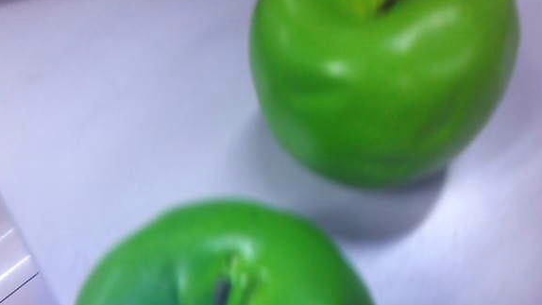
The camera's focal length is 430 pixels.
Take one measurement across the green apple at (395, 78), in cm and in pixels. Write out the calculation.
Physical size: about 7.2 cm
Endpoints: (253, 78), (508, 78)
Apparent size = 508 - 253 = 255 px
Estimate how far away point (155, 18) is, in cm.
22.0
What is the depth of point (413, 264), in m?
0.154
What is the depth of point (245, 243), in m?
0.098
